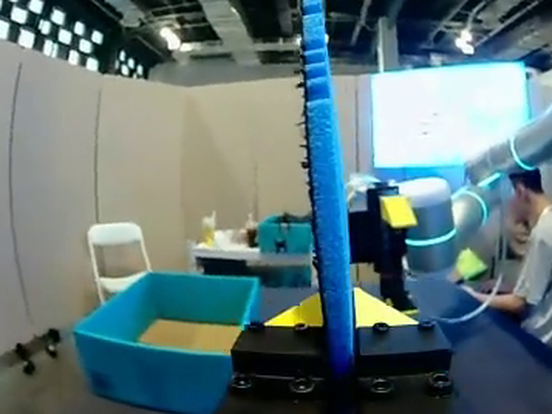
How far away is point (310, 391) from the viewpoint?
68 millimetres

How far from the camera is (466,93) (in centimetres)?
166.1

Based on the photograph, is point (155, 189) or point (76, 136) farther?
point (155, 189)

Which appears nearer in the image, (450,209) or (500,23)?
(450,209)

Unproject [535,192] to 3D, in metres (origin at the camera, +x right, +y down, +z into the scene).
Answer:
(0.993, -0.028, 0.975)

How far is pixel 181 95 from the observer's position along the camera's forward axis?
2700 millimetres

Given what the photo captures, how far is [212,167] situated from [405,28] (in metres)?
5.175

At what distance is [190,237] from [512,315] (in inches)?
98.86

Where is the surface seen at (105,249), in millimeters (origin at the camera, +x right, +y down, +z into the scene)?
(-1349, 362, 2316)

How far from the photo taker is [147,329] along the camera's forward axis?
2.482 ft

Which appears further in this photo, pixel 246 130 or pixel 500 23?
pixel 500 23

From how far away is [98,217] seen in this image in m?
2.280

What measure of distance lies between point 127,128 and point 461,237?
2.505m

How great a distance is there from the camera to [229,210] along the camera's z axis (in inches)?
106.67

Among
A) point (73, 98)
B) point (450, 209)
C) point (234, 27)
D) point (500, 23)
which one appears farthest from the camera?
point (234, 27)

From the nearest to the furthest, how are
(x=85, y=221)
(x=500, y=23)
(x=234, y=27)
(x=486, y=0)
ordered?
(x=85, y=221)
(x=486, y=0)
(x=500, y=23)
(x=234, y=27)

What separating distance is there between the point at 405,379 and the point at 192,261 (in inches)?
79.00

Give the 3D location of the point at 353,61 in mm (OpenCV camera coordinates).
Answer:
(1525, -3017, 6140)

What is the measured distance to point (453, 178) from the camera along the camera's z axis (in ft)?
6.202

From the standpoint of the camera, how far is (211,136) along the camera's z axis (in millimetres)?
2679

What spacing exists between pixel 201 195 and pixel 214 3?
4212 mm

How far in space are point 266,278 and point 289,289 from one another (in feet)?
3.173

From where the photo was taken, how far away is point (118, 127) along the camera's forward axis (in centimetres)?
232.0
